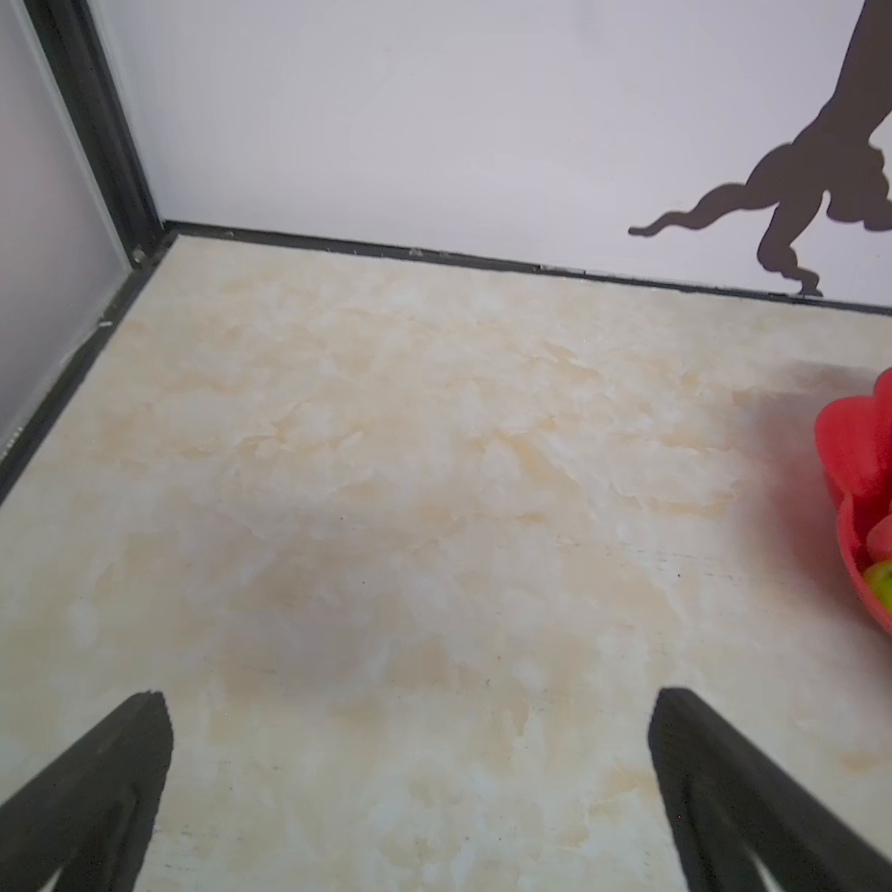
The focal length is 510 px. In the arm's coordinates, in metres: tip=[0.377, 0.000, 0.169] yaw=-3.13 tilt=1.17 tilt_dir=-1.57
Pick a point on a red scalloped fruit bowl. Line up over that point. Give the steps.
Red scalloped fruit bowl: at (865, 427)
Going straight down, the gripper lands at: (387, 819)
Offset right in the picture ≈ 0.294 m
Offset up in the picture ≈ 0.181 m
Picture right, in the arm's axes = (cos(yaw), sin(yaw)) = (cos(-3.13), sin(-3.13)) = (-1.000, -0.012)
Picture up, in the arm's axes = (-sin(yaw), cos(yaw)) = (0.012, -1.000)
Move = offset right × picture right + offset up × picture up = 0.294 × (-1.000, -0.012) + 0.181 × (0.012, -1.000) = (-0.292, -0.185) m
New position = tip + move = (0.377, 0.000) + (-0.292, -0.185) = (0.085, -0.185) m
Distance to move = √((-0.292)² + (-0.185)²) = 0.346 m
Lined up to begin with (within 0.02 m)? 0.346 ≥ 0.02, so no
